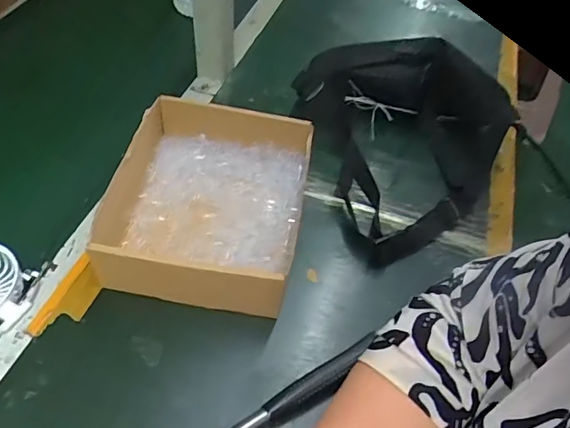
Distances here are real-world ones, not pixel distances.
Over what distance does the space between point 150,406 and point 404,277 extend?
27.0cm

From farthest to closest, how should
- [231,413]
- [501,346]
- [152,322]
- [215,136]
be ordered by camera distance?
[215,136], [152,322], [231,413], [501,346]

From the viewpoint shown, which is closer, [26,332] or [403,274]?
[26,332]

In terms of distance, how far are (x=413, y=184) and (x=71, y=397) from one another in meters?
0.421

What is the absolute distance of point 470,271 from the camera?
39.3 cm

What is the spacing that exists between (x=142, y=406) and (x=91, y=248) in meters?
0.135

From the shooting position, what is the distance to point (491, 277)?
1.209 ft

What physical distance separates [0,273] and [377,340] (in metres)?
0.364

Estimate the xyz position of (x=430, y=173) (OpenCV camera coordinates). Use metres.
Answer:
(0.181, -0.051, 0.624)

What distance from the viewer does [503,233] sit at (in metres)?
0.564

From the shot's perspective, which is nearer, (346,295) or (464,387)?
(464,387)

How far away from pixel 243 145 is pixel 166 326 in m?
0.223

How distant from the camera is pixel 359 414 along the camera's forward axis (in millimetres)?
362

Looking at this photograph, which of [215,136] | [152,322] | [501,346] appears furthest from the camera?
[215,136]

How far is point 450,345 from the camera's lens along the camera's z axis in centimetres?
37.3

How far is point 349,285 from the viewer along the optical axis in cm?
49.8

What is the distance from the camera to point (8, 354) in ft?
1.393

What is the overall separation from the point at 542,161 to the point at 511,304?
1470 mm

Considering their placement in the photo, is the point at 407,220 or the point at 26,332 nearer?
the point at 26,332

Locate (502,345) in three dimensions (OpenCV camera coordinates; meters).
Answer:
(0.150, 0.090, 0.346)

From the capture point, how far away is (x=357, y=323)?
472 mm

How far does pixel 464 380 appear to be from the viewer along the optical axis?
1.191ft

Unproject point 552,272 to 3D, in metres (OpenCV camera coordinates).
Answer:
(0.171, 0.037, 0.320)
